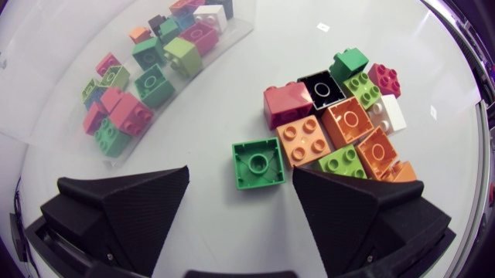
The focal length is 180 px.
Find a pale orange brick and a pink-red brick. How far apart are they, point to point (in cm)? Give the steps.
Pale orange brick: pixel (304, 140), depth ~ 11.7 cm
Pink-red brick: pixel (288, 103), depth ~ 11.6 cm
Difference in the image plane ~ 2.8 cm
Depth difference = 11.7 - 11.6 = 0.1 cm
Straight-line distance = sqrt(difference in the image plane**2 + depth difference**2) = sqrt(2.8**2 + 0.1**2) = 2.8 cm
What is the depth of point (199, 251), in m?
0.112
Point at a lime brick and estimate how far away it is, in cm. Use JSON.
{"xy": [339, 161], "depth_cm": 10.8}
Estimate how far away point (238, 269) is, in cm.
10.4
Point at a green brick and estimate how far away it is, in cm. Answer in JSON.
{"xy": [259, 161], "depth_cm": 11.7}
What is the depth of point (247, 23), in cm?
17.4
